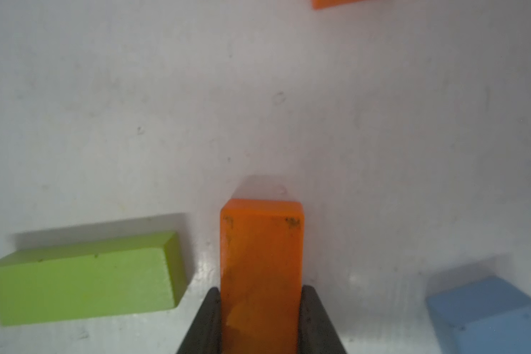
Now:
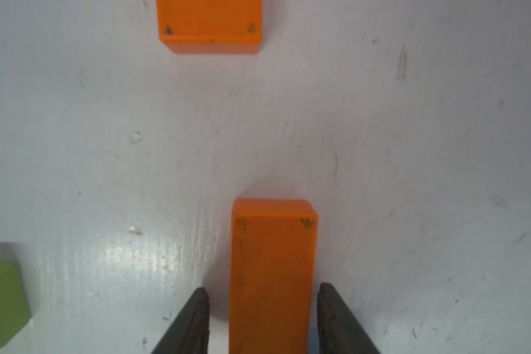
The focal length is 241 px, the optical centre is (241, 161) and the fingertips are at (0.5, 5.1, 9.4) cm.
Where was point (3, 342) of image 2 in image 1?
[177, 301]
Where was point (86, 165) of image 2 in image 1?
[234, 132]
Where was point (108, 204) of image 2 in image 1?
[255, 167]
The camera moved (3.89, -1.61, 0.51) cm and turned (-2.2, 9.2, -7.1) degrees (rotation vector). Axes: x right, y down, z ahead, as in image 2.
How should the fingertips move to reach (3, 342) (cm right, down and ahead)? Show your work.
Same point in image 1: (177, 301)
Lens distortion: small
Corrected for the turn = (177, 301) rotated by (2.2, -9.2, 7.1) degrees = (118, 286)
Shift in x = 118 - 3 = 115 px
Pixels from centre = 118 - 241 = -123 px
Depth = (focal length × move right - pixels from centre × move ahead) / shift = (241 × 3.89 - (-123) × 0.51) / 115 = (937.49 - (-62.73)) / 115 = 1000.22 / 115 = 8.7 cm
Right of the camera ≈ -8.7 cm
Down from the camera ≈ 6.1 cm
From the fingertips = (right, down, depth) - fingertips = (-8.7, 6.1, 8.7) - (0.5, 5.1, 9.4) = (-9.2, 1.0, -0.7) cm
Between the fingers? no
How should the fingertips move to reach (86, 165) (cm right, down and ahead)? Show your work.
Same point in image 1: (234, 132)
Lens distortion: small
Corrected for the turn = (234, 132) rotated by (2.2, -9.2, 7.1) degrees = (199, 119)
Shift in x = 199 - 86 = 113 px
Pixels from centre = 199 - 241 = -42 px
Depth = (focal length × move right - pixels from centre × move ahead) / shift = (241 × 3.89 - (-42) × 0.51) / 113 = (937.49 - (-21.42)) / 113 = 958.91 / 113 = 8.5 cm
Right of the camera = (x - centre x) × depth / focal length = (86 - 241) × 8.5 / 241 = -5.5 cm
Down from the camera = (y - centre y) × depth / focal length = (165 - 161) × 8.5 / 241 = 0.1 cm
From the fingertips = (right, down, depth) - fingertips = (-5.5, 0.1, 8.5) - (0.5, 5.1, 9.4) = (-6.0, -5.0, -0.9) cm
Between the fingers? no
